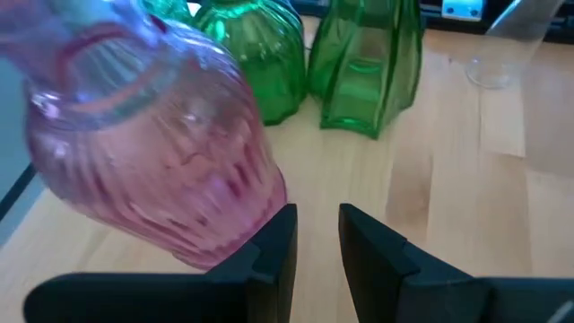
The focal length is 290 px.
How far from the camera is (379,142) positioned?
6.64 inches

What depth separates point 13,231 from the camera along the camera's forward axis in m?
0.163

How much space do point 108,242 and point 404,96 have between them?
0.183m

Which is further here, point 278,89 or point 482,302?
point 278,89

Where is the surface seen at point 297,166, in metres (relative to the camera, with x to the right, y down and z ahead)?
(0.004, 0.001, 0.166)

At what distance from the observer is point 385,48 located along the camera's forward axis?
0.468ft

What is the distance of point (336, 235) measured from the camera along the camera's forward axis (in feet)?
0.478

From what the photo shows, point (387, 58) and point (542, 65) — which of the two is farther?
point (542, 65)

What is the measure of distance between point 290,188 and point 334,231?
0.109 feet

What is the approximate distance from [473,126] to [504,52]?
115mm

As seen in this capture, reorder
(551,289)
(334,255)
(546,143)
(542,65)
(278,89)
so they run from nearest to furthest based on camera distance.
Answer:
(551,289) → (334,255) → (278,89) → (546,143) → (542,65)

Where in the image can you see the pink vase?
[153, 143]

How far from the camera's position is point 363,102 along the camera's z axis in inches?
6.39

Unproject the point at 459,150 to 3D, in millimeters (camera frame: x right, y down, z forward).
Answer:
(188, -16, 319)

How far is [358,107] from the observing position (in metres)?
0.164

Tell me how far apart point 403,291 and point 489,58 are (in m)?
0.428

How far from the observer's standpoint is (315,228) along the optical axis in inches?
5.85

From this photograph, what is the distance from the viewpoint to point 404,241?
0.245ft
